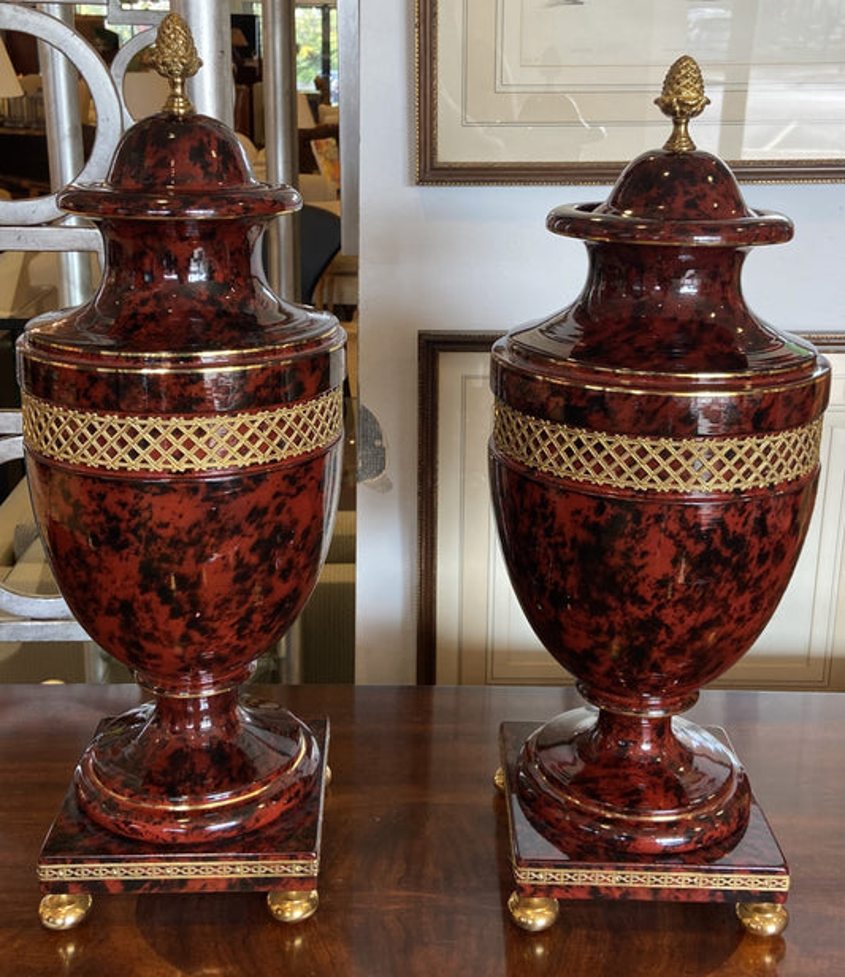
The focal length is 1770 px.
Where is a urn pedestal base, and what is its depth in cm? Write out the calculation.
Pixel: (184, 865)
Edges: (38, 877), (317, 842)
Apparent size = sqrt((317 - 38)^2 + (877 - 842)^2) = 281 px
Actual size: about 17.7 cm
Distance from the camera = focal length * actual size / apparent size = 1770 * 17.7 / 281 = 111.5 cm
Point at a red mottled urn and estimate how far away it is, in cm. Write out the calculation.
Pixel: (184, 481)
Edges: (172, 18), (203, 874)
Apparent size = sqrt((203 - 172)^2 + (874 - 18)^2) = 857 px
Actual size: about 51.5 cm
Distance from the camera = focal length * actual size / apparent size = 1770 * 51.5 / 857 = 106.4 cm
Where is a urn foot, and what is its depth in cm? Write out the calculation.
Pixel: (195, 768)
Edges: (75, 784), (319, 755)
Apparent size = sqrt((319 - 75)^2 + (784 - 755)^2) = 246 px
Actual size: about 16.1 cm
Distance from the camera = focal length * actual size / apparent size = 1770 * 16.1 / 246 = 115.8 cm
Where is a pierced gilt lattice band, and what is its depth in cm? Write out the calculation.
Pixel: (658, 455)
Edges: (497, 446), (814, 465)
Apparent size = sqrt((814 - 497)^2 + (465 - 446)^2) = 318 px
Actual size: about 18.7 cm
Distance from the camera = focal length * actual size / apparent size = 1770 * 18.7 / 318 = 104.1 cm
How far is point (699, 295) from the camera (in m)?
1.063
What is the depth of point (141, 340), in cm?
103.3
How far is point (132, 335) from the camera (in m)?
1.039
